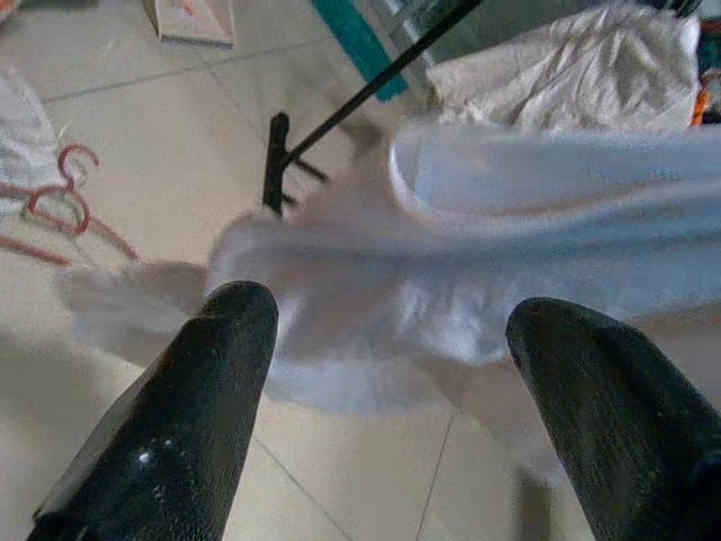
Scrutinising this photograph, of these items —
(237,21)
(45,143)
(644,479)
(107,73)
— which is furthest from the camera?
(237,21)

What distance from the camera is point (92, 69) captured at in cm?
84.4

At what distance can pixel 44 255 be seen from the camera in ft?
2.186

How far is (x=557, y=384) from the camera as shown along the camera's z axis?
84 mm

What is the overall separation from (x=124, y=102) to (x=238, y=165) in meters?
0.249

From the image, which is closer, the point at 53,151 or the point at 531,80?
the point at 53,151

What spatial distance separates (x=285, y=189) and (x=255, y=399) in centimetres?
105.3

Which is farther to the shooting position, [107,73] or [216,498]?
[107,73]

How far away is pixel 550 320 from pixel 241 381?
59mm

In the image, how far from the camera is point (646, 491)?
60mm

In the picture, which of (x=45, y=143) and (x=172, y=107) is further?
(x=172, y=107)

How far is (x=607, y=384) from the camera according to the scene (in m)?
0.069

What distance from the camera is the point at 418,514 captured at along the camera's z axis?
1.006 meters

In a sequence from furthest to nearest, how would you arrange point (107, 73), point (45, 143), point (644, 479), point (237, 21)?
point (237, 21), point (107, 73), point (45, 143), point (644, 479)

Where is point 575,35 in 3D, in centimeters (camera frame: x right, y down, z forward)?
(42.4, -47.7, 91.8)

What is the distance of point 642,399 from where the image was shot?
63 mm

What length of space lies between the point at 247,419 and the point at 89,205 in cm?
79.8

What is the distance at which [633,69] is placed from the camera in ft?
2.899

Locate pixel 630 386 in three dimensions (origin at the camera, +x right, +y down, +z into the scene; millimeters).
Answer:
(38, 17, 66)

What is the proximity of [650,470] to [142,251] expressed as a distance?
837mm

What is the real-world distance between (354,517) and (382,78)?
859 mm

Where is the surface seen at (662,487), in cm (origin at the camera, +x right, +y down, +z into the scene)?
(3.8, 2.8, 5.8)

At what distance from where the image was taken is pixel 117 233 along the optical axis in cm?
75.8
